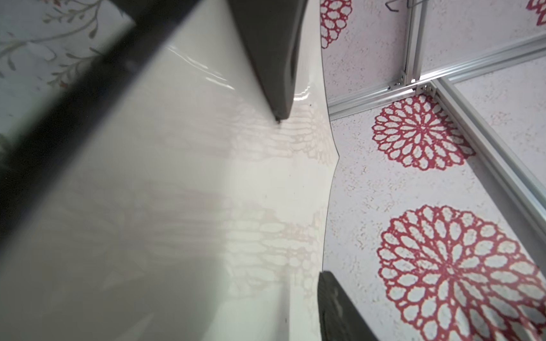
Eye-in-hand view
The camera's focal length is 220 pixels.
In terms of distance to the camera, between the spot at pixel (479,112) and the spot at pixel (529,201) the larger belongs to the spot at pixel (479,112).
Between the spot at pixel (378,97) and the spot at pixel (69,18), the object deeper in the scene is the spot at pixel (378,97).
The camera sees the spot at pixel (490,227) at a depth of 34.9 centimetres.
The spot at pixel (425,258) is at a depth of 36.1 centimetres.
Relative to the camera, the spot at pixel (382,6) sits at a depth of 40.3 centimetres.
The distance of the spot at pixel (529,201) from the spot at pixel (378,97) is about 32.7 centimetres.
